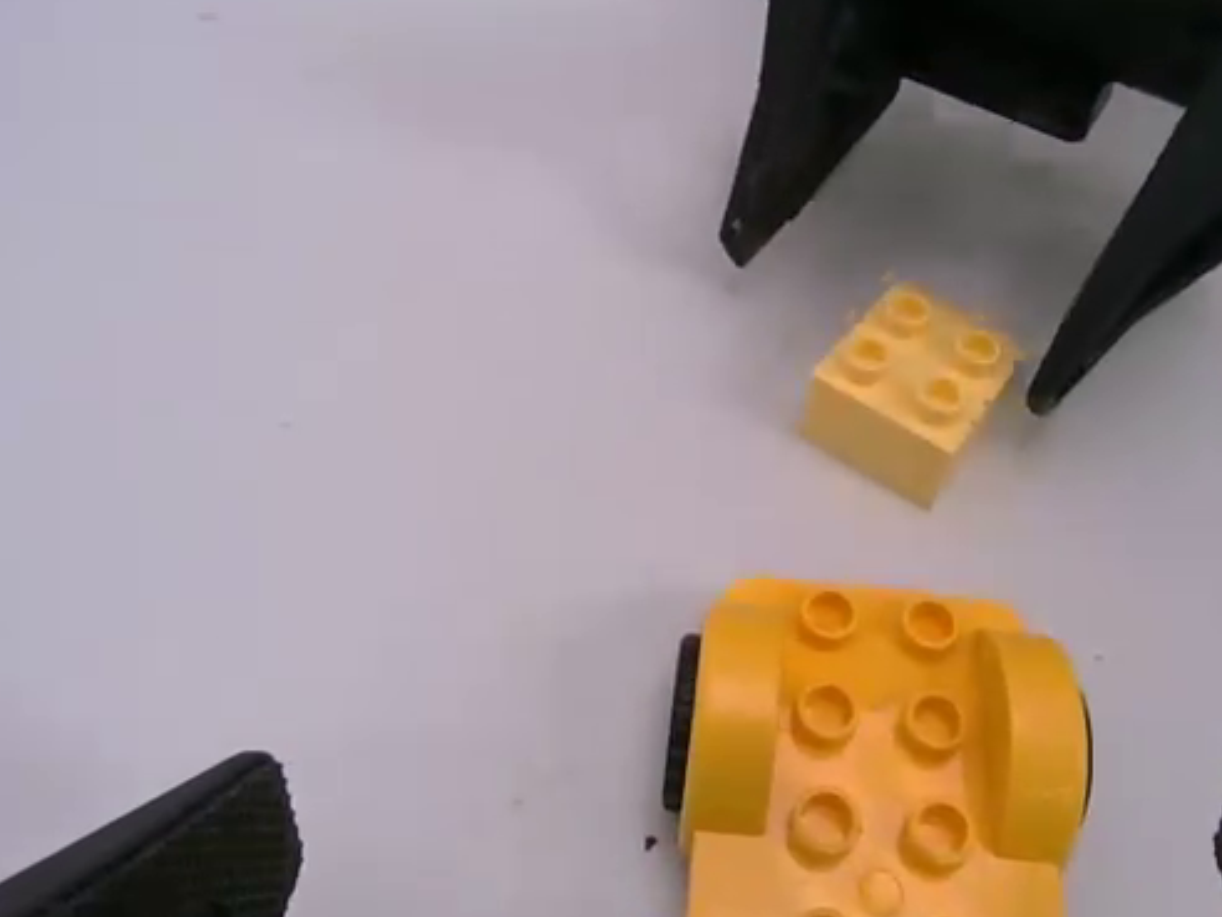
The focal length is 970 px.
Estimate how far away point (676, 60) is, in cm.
28.9
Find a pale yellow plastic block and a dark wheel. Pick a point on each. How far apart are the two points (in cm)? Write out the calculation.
Pale yellow plastic block: at (902, 391), depth ≈ 18.8 cm
Dark wheel: at (681, 707), depth ≈ 14.1 cm
Offset across the image ≈ 6.2 cm
Depth offset = 18.8 - 14.1 = 4.7 cm
Total distance = sqrt(offset across the image^2 + depth offset^2) = sqrt(6.2^2 + 4.7^2) = 7.8 cm
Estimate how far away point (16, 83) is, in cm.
25.0
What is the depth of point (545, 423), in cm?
19.9
